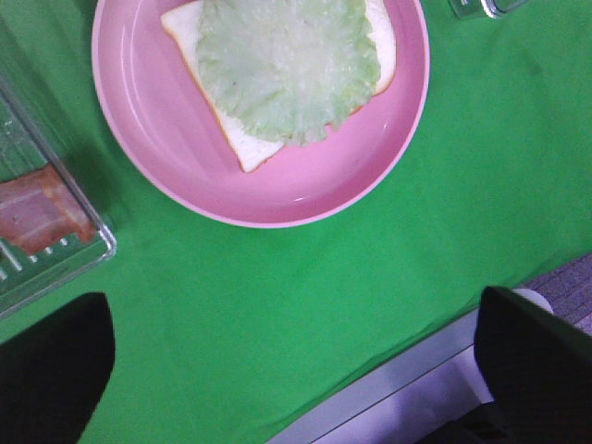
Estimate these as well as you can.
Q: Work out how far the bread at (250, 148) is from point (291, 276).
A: about 4.2 in
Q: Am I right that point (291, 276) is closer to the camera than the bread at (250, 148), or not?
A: no
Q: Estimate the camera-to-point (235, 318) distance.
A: about 13.5 in
